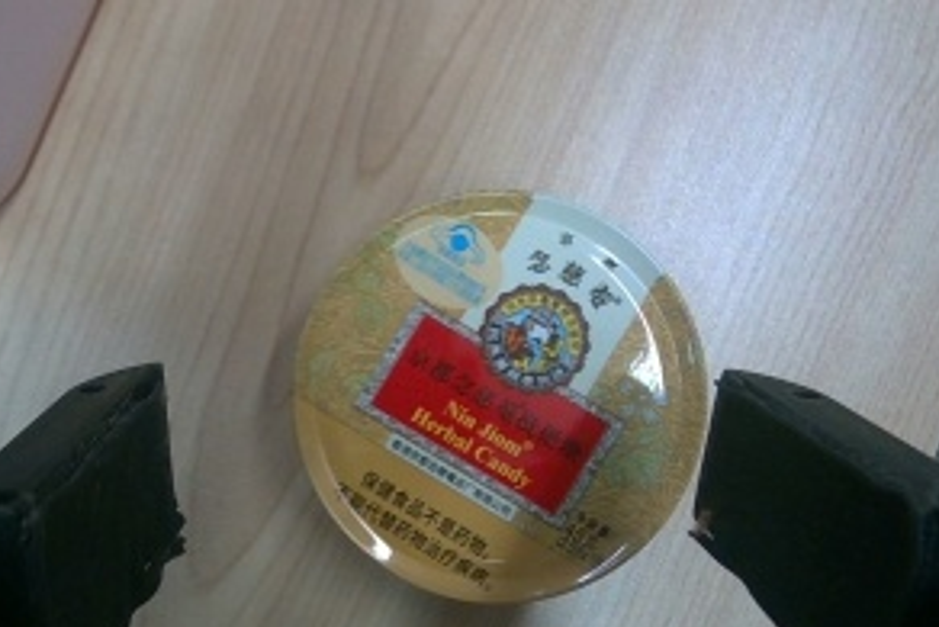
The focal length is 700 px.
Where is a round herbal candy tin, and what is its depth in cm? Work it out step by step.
Position in the image: (503, 390)
Edge pixels: (501, 194), (501, 599)
Apparent size = 599 - 194 = 405 px
Actual size ≈ 6.7 cm
Depth = focal length * actual size / apparent size = 700 * 6.7 / 405 = 11.6 cm
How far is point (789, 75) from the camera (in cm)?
13.7
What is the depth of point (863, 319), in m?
0.137
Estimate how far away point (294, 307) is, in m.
0.141
